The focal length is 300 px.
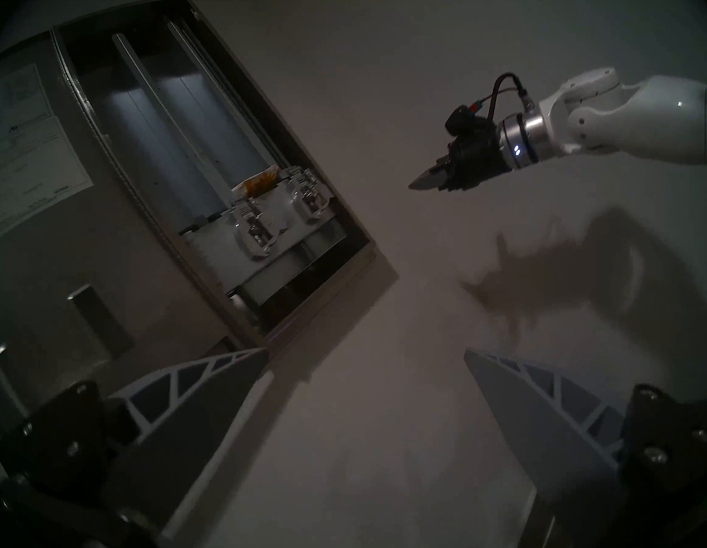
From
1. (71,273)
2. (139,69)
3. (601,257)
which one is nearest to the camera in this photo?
(71,273)

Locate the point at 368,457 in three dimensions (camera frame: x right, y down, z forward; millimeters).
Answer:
(25, 321, 498)

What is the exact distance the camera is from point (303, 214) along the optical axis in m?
0.513

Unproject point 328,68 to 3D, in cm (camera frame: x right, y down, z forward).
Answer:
(-6.5, -51.2, 69.6)

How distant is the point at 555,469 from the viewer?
0.061 meters

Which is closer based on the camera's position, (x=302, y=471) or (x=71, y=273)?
(x=71, y=273)

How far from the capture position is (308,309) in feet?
1.502

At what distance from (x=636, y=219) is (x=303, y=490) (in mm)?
786

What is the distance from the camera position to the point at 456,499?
1.894ft

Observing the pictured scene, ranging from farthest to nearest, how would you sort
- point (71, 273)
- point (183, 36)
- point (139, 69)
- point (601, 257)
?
point (601, 257), point (183, 36), point (139, 69), point (71, 273)

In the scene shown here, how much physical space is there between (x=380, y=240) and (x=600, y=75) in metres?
0.474

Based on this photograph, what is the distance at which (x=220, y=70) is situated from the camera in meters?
0.510

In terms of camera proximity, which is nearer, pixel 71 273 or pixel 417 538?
pixel 71 273

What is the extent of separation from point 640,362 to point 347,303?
792 mm

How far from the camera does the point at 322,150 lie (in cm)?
63.0

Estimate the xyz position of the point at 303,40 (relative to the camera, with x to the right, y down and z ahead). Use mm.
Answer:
(-129, -590, 684)

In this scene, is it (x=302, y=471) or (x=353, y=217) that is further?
(x=353, y=217)

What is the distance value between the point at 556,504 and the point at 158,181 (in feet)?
1.954

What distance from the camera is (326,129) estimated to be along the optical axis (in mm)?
655

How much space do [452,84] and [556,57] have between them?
0.207m

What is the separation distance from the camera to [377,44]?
1.961 feet

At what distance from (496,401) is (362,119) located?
2.546ft

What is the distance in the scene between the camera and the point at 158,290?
357 mm
